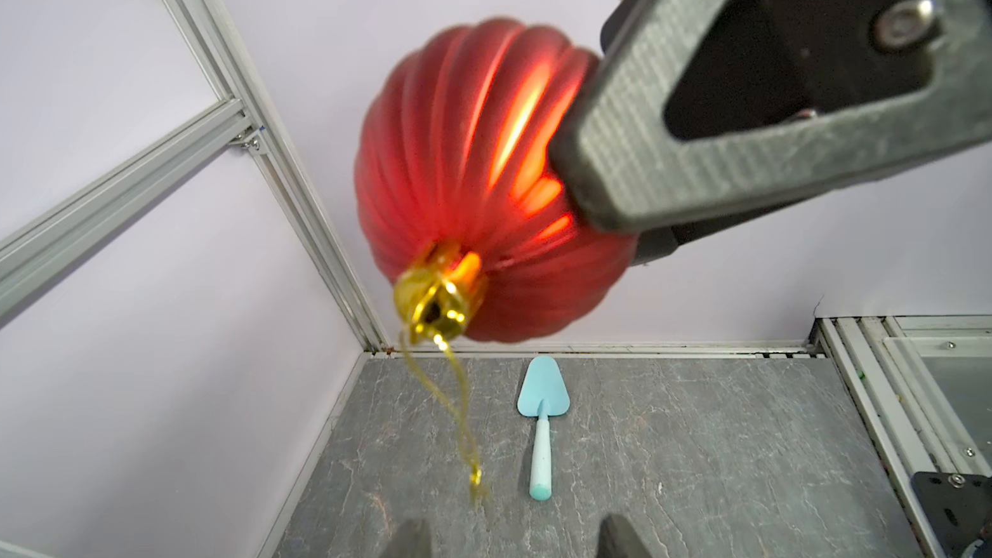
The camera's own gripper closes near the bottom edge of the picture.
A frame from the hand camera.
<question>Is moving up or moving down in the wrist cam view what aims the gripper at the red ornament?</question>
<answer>up</answer>
